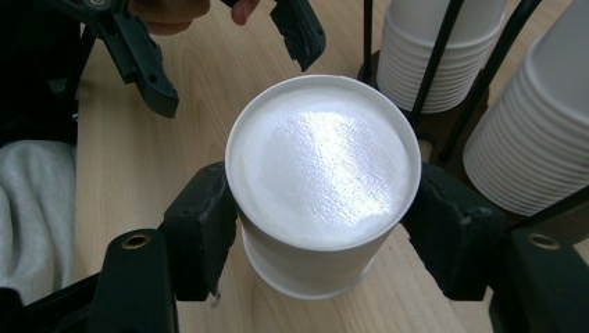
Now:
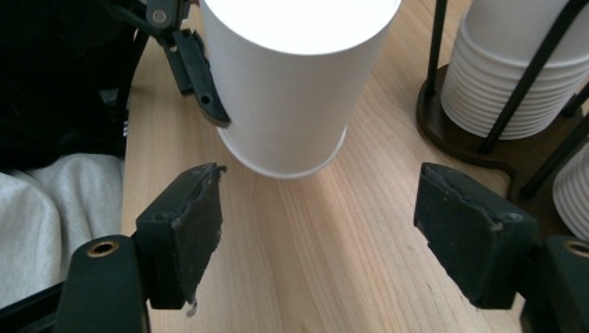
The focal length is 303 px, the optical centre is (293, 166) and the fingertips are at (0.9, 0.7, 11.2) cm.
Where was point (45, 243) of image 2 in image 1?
out of view
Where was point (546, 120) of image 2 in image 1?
[460, 94]
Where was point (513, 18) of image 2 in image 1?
[422, 6]
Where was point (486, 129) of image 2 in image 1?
[412, 104]
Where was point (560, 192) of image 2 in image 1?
[467, 154]
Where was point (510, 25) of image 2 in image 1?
[421, 12]
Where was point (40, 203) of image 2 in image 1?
out of view
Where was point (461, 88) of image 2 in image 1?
[390, 68]
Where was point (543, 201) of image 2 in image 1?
[456, 163]
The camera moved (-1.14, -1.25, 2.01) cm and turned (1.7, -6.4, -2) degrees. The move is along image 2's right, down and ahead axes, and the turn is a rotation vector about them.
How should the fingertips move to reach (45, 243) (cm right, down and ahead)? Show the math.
In image 1: out of view, so can't triangulate
Estimated depth ≈ 21.6 cm
Right of the camera ≈ -17.9 cm
Down from the camera ≈ 5.6 cm
From the fingertips = (right, down, depth) - fingertips = (-17.9, 5.6, 21.6) - (0.9, 0.7, 11.2) = (-18.8, 4.9, 10.4) cm
Would the fingertips close on that exact spot? no
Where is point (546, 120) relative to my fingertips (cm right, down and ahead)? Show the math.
In image 1: (460, 94)
Lens distortion: small
Corrected for the turn = (460, 94) rotated by (-1.7, 6.4, 2) degrees = (508, 105)
Parallax in x = 508 - 546 = -38 px
Pixels from centre = 508 - 293 = 215 px
Depth = (focal length · move right - pixels from centre · move ahead) / parallax = (303 · (-1.14) - 215 · 2.01) / (-38) = (-345.42 - 432.15) / (-38) = -777.57 / (-38) = 20.5 cm
Right of the camera ≈ 17.3 cm
Down from the camera ≈ -3.1 cm
From the fingertips = (right, down, depth) - fingertips = (17.3, -3.1, 20.5) - (0.9, 0.7, 11.2) = (16.4, -3.8, 9.3) cm
Would the fingertips close on that exact spot? no
